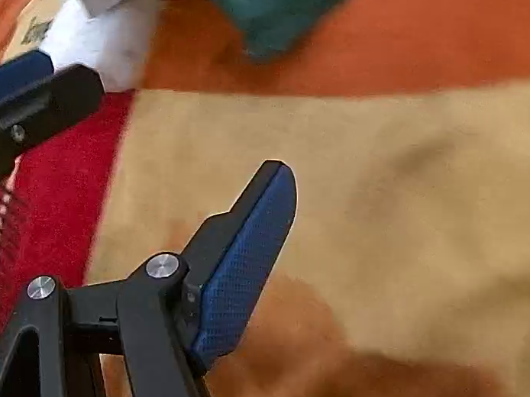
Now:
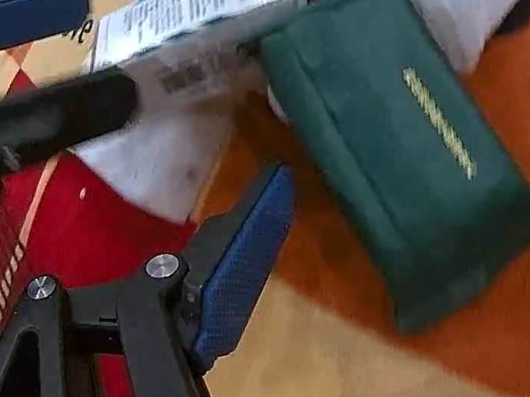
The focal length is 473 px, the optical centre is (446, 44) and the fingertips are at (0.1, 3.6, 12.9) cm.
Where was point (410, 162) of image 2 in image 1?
out of view
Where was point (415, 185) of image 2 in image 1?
out of view
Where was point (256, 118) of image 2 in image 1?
[176, 14]
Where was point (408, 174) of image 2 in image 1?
out of view
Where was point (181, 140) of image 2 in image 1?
[122, 30]
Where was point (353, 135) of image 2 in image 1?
out of view
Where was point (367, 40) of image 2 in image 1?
out of view
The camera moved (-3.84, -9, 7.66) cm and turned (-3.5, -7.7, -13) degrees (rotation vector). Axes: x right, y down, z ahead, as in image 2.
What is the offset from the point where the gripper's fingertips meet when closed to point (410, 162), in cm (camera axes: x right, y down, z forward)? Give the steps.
Same point in image 1: out of view, so can't triangulate
Estimated depth ≈ 11.2 cm
Right of the camera = (x - centre x) × depth / focal length = (410 - 446) × 11.2 / 473 = -0.9 cm
Down from the camera = (y - centre y) × depth / focal length = (162 - 44) × 11.2 / 473 = 2.8 cm
From the fingertips = (right, down, depth) - fingertips = (-0.9, 2.8, 11.2) - (0.1, 3.6, 12.9) = (-1.0, -0.8, -1.7) cm
Would the fingertips close on that exact spot? maybe
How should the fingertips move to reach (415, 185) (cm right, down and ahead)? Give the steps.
Same point in image 1: out of view, so can't triangulate
Estimated depth ≈ 11.0 cm
Right of the camera = (x - centre x) × depth / focal length = (415 - 446) × 11.0 / 473 = -0.7 cm
Down from the camera = (y - centre y) × depth / focal length = (185 - 44) × 11.0 / 473 = 3.3 cm
From the fingertips = (right, down, depth) - fingertips = (-0.7, 3.3, 11.0) - (0.1, 3.6, 12.9) = (-0.8, -0.3, -1.9) cm
Would the fingertips close on that exact spot? yes
